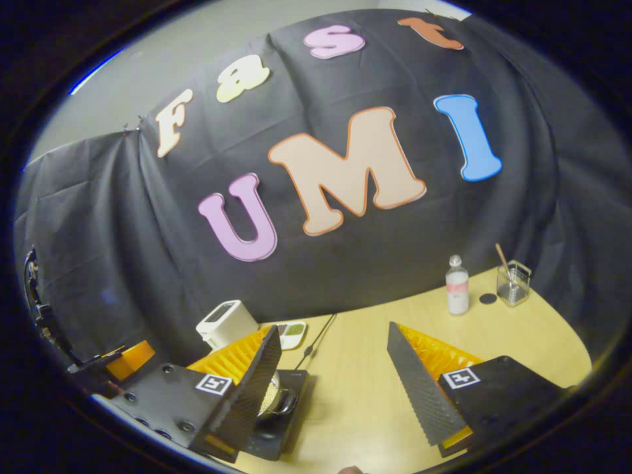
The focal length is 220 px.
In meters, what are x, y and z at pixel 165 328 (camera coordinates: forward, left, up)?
(0.661, 0.665, -0.441)

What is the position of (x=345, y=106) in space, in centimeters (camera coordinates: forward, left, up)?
(48.7, -7.5, 42.0)

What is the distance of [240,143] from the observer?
1.901 ft

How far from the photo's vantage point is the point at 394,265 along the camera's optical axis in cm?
60.8

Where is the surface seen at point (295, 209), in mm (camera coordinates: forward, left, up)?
(614, 61, 93)

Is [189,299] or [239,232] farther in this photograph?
[189,299]

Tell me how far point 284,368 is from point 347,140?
0.764m

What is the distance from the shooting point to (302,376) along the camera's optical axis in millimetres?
404

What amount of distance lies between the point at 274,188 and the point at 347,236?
0.886 feet

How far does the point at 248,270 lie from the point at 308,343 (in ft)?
1.155

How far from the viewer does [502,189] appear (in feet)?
1.454

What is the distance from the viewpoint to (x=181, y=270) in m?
0.814

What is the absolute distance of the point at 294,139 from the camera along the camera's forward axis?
54.7 cm

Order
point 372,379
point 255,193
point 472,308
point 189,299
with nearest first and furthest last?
point 372,379, point 472,308, point 255,193, point 189,299

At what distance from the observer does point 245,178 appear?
0.610 meters

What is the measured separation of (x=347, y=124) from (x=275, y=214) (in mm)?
367

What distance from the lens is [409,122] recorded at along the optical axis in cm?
46.1

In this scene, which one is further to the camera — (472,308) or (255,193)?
(255,193)

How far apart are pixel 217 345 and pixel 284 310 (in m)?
0.300

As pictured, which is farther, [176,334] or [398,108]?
[176,334]

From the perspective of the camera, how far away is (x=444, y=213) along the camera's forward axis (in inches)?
20.57

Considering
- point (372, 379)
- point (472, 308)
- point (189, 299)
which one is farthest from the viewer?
point (189, 299)

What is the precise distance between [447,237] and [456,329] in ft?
0.994
